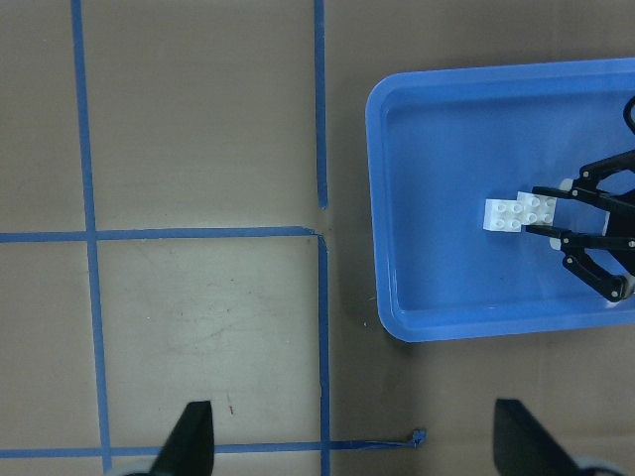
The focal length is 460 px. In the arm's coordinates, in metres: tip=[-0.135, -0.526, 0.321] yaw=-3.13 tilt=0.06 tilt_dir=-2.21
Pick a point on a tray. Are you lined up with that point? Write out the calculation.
Tray: pixel (459, 138)
Spot straight below the gripper: (323, 273)
Gap right in the picture ≈ 0.145 m
Gap up in the picture ≈ 0.138 m
Picture right, in the arm's axes = (cos(yaw), sin(yaw)) = (cos(-3.13), sin(-3.13)) = (-1.000, -0.012)
Picture up, in the arm's axes = (-sin(yaw), cos(yaw)) = (0.012, -1.000)
Move = gap right × picture right + gap up × picture up = 0.145 × (-1.000, -0.012) + 0.138 × (0.012, -1.000) = (-0.143, -0.140) m
Target = tip + move = (-0.135, -0.526) + (-0.143, -0.140) = (-0.278, -0.666) m
Length of the move = √((-0.143)² + (-0.140)²) = 0.200 m
Lined up (within 0.02 m)? 0.200 ≥ 0.02, so no
